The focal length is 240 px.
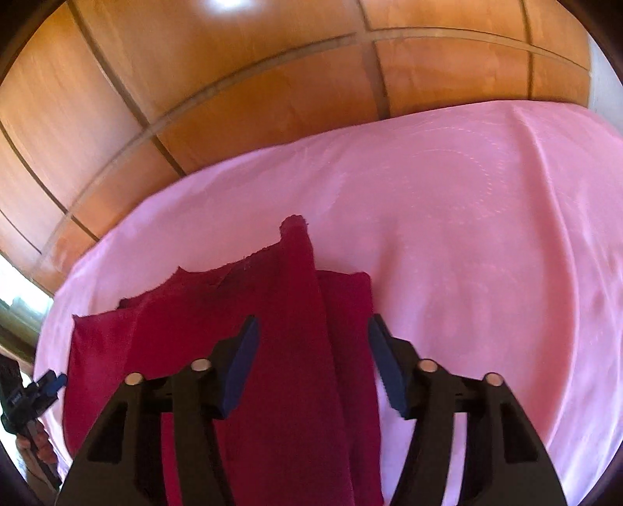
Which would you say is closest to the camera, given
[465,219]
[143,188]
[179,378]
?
[179,378]

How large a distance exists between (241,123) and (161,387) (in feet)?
1.316

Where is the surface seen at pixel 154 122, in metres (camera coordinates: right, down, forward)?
(-0.272, -0.246, 0.304)

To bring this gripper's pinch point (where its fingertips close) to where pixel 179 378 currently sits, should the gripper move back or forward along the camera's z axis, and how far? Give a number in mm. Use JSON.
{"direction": "back", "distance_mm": 65}

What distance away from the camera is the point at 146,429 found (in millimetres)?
47

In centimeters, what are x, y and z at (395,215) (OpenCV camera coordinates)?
(7.5, -4.0, 19.8)

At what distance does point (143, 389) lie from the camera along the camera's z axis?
5.9cm

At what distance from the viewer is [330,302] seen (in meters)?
0.169

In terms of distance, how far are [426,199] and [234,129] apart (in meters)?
0.330

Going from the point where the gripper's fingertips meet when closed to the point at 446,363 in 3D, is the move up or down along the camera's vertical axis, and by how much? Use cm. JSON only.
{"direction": "down", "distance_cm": 2.7}

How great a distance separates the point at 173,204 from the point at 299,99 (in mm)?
278

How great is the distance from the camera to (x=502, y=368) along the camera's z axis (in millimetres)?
105

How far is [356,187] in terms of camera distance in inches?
9.18

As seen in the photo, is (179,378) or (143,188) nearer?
(179,378)

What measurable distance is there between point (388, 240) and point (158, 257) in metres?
0.296

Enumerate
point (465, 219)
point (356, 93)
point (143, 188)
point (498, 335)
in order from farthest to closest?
1. point (143, 188)
2. point (356, 93)
3. point (465, 219)
4. point (498, 335)

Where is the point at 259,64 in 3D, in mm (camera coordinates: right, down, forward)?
(-75, -299, 268)

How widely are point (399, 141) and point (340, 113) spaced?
0.489 ft

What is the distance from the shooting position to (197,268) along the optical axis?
9.76 inches

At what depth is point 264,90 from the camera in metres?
0.305

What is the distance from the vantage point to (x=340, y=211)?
221mm

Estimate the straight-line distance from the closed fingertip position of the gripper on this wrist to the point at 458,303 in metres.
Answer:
0.102

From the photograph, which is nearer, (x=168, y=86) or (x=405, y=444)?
(x=405, y=444)

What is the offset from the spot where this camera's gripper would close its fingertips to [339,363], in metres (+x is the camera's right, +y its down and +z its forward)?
(0.017, 0.022, 0.001)

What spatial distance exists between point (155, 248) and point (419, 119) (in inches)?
17.18

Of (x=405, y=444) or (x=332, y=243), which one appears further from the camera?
(x=332, y=243)

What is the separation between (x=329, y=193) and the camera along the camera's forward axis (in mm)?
241
